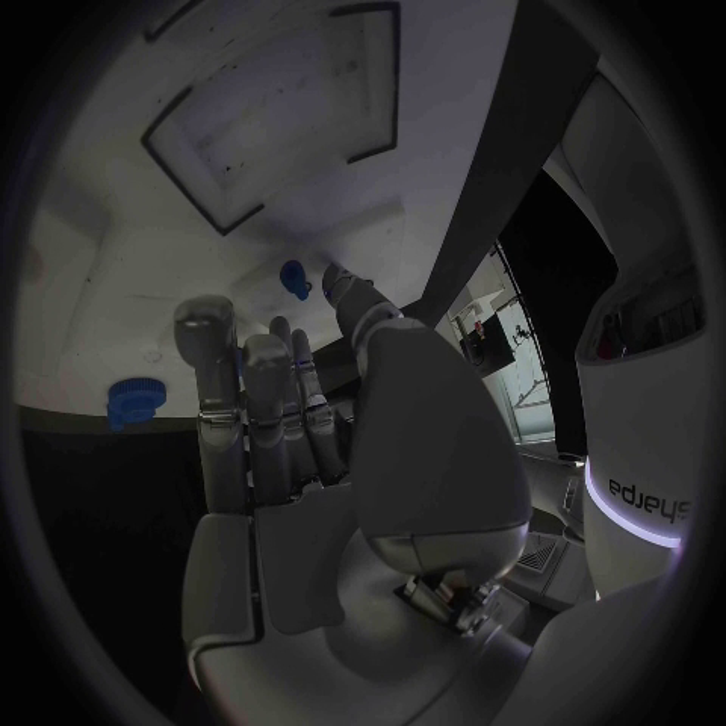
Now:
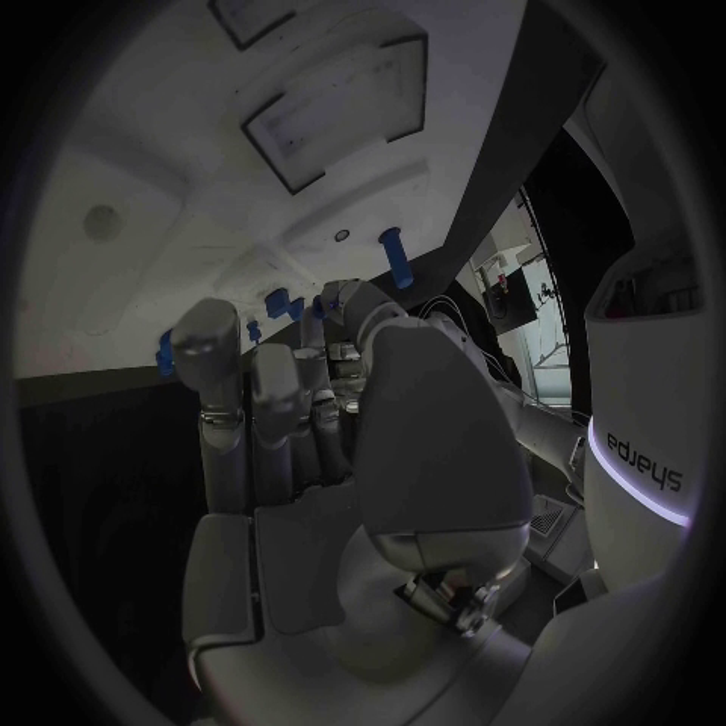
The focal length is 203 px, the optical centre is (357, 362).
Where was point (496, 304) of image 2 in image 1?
[474, 351]
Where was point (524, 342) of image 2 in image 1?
[502, 385]
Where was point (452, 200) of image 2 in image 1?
[431, 247]
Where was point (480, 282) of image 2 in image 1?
[457, 330]
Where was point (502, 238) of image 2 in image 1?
[477, 287]
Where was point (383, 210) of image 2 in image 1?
[351, 260]
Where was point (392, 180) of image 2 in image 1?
[360, 222]
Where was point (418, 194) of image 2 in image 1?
[392, 240]
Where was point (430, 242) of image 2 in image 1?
[407, 295]
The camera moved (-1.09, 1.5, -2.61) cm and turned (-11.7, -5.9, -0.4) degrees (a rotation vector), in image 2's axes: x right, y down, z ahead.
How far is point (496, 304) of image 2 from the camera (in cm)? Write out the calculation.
Match in image 1: (474, 351)
Lens distortion: too large to triangulate
Depth ≈ 140.2 cm
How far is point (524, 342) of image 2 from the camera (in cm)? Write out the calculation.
Match in image 1: (502, 385)
Lens distortion: too large to triangulate
Depth ≈ 266.9 cm
